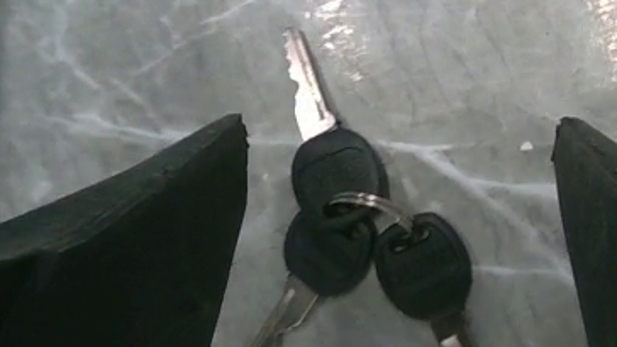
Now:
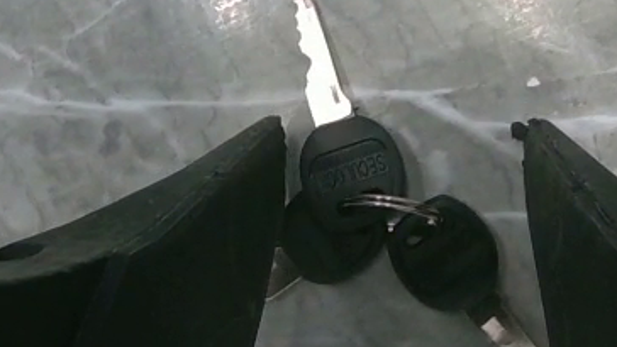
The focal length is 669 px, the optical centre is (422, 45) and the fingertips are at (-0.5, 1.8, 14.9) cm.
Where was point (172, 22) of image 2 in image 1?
[218, 66]
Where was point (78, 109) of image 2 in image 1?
[137, 135]
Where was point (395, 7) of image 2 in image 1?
[406, 67]
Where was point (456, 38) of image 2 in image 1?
[459, 99]
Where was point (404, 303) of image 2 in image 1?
[392, 341]
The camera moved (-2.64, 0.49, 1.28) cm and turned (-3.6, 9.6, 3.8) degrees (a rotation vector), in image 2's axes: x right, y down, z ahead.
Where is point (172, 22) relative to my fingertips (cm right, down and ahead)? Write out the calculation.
Match in image 1: (218, 66)
Lens distortion: small
Without the rotation = (218, 66) rotated by (3.6, -9.6, -3.8) degrees = (88, 42)
Parallax in x = 88 − 172 = -84 px
Pixels from centre = 88 − 422 = -334 px
Depth = (focal length × move right − pixels from centre × move ahead) ÷ parallax = (669 × (-2.64) − (-334) × 1.28) ÷ (-84) = (-1766.16 − (-427.52)) ÷ (-84) = -1338.64 ÷ (-84) = 15.9 cm
Right of the camera = (x − centre x) × depth ÷ focal length = (172 − 422) × 15.9 ÷ 669 = -5.9 cm
Down from the camera = (y − centre y) × depth ÷ focal length = (22 − 45) × 15.9 ÷ 669 = -0.5 cm
Offset = (right, down, depth) − fingertips = (-5.9, -0.5, 15.9) − (-0.5, 1.8, 14.9) = (-5.4, -2.3, 1.0) cm
If I closed now, would that point be between the fingertips? no
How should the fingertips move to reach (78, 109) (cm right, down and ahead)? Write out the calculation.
Match in image 1: (137, 135)
Lens distortion: small
Without the rotation = (137, 135) rotated by (3.6, -9.6, -3.8) degrees = (2, 123)
Parallax in x = 2 − 78 = -76 px
Pixels from centre = 2 − 422 = -420 px
Depth = (focal length × move right − pixels from centre × move ahead) ÷ parallax = (669 × (-2.64) − (-420) × 1.28) ÷ (-76) = (-1766.16 − (-537.6)) ÷ (-76) = -1228.56 ÷ (-76) = 16.2 cm
Right of the camera = (x − centre x) × depth ÷ focal length = (78 − 422) × 16.2 ÷ 669 = -8.3 cm
Down from the camera = (y − centre y) × depth ÷ focal length = (109 − 45) × 16.2 ÷ 669 = 1.5 cm
Offset = (right, down, depth) − fingertips = (-8.3, 1.5, 16.2) − (-0.5, 1.8, 14.9) = (-7.8, -0.3, 1.3) cm
If I closed now, would that point be between the fingertips? no
